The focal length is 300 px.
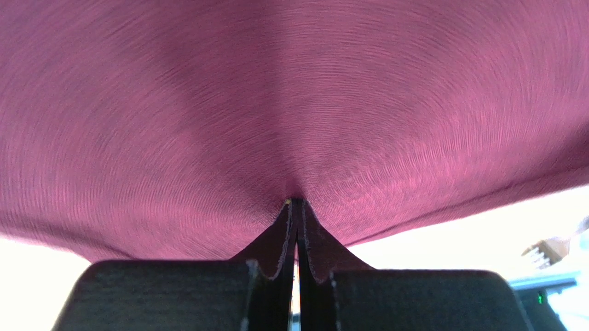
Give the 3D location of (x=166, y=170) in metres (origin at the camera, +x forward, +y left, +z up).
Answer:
(0.119, 0.053, -0.001)

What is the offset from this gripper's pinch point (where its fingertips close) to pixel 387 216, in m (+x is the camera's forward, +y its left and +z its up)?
(0.038, -0.056, -0.011)

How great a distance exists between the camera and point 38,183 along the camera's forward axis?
0.366 ft

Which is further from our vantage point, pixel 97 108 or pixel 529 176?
pixel 529 176

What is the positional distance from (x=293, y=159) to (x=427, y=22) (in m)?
0.070

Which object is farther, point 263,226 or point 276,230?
point 263,226

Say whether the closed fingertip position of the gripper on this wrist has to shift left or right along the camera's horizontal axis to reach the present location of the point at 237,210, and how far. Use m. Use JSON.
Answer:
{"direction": "left", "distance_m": 0.030}

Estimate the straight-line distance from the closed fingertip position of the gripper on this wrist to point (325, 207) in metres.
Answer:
0.021

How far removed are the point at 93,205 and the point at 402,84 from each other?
5.34 inches

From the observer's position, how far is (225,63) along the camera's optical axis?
0.296 feet

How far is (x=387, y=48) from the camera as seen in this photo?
0.320 ft

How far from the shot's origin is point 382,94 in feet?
0.366

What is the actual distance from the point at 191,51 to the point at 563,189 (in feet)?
0.776

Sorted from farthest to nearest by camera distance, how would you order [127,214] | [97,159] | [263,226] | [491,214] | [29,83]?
[491,214] → [263,226] → [127,214] → [97,159] → [29,83]

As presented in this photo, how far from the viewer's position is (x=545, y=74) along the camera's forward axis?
0.392ft

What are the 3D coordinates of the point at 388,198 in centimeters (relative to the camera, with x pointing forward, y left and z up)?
(17.1, -5.1, -1.8)

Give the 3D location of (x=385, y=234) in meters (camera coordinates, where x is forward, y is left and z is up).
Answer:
(0.206, -0.060, -0.046)

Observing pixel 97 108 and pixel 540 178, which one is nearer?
pixel 97 108

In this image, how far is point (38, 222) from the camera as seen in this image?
0.420ft

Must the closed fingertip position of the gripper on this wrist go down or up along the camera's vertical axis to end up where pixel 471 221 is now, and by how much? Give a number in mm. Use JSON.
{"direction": "down", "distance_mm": 21}

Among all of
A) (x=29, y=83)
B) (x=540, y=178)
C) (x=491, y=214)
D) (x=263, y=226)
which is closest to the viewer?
(x=29, y=83)

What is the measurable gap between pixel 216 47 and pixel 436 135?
0.102 metres

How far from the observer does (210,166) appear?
0.122 m

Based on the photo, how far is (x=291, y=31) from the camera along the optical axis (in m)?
0.087

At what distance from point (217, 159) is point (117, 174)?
0.128 feet

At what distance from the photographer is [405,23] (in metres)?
0.092

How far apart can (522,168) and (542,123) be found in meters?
0.039
